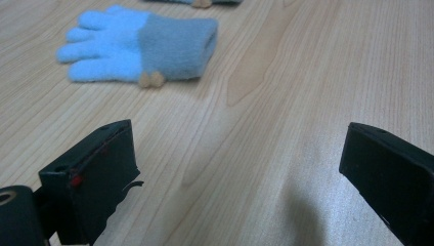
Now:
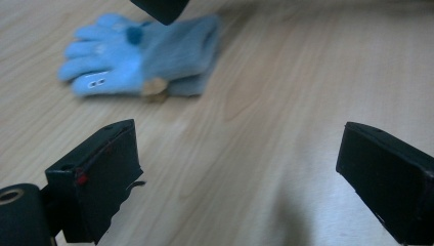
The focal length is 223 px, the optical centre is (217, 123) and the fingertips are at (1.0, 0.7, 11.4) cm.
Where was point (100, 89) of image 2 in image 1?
[97, 75]
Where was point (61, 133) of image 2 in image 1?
[55, 121]
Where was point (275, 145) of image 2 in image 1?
[281, 129]
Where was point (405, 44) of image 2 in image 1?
[409, 30]
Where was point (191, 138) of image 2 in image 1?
[193, 124]
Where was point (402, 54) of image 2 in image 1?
[406, 39]
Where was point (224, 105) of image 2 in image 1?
[226, 90]
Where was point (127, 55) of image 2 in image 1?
[127, 47]
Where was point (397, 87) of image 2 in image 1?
[402, 71]
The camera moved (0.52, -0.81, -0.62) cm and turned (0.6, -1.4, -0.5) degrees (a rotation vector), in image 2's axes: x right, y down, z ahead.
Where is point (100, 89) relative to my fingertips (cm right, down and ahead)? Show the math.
In image 1: (97, 75)
Lens distortion: small
Without the rotation = (97, 75) rotated by (-0.6, 1.4, 0.5) degrees = (105, 77)
Parallax in y = 77 − 89 = -12 px
Pixels from centre = 77 − 123 = -46 px
Depth = (focal length × move down − pixels from centre × move ahead) / parallax = (223 × (-0.81) − (-46) × (-0.62)) / (-12) = (-180.63 − 28.52) / (-12) = -209.15 / (-12) = 17.4 cm
Right of the camera = (x − centre x) × depth / focal length = (100 − 217) × 17.4 / 223 = -9.1 cm
Down from the camera = (y − centre y) × depth / focal length = (89 − 123) × 17.4 / 223 = -2.7 cm
Offset = (right, down, depth) − fingertips = (-9.1, -2.7, 17.4) − (1.0, 0.7, 11.4) = (-10.1, -3.4, 6.0) cm
Would the fingertips close on that exact spot? no
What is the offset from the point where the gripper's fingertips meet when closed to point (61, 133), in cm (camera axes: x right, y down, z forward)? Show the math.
In image 1: (55, 121)
Lens distortion: small
Without the rotation = (55, 121) rotated by (-0.6, 1.4, 0.5) degrees = (63, 122)
Parallax in y = 122 − 133 = -11 px
Pixels from centre = 122 − 123 = -1 px
Depth = (focal length × move down − pixels from centre × move ahead) / parallax = (223 × (-0.81) − (-1) × (-0.62)) / (-11) = (-180.63 − 0.62) / (-11) = -181.25 / (-11) = 16.5 cm
Right of the camera = (x − centre x) × depth / focal length = (61 − 217) × 16.5 / 223 = -11.5 cm
Down from the camera = (y − centre y) × depth / focal length = (133 − 123) × 16.5 / 223 = 0.7 cm
Offset = (right, down, depth) − fingertips = (-11.5, 0.7, 16.5) − (1.0, 0.7, 11.4) = (-12.5, 0.0, 5.1) cm
Would the fingertips close on that exact spot? no
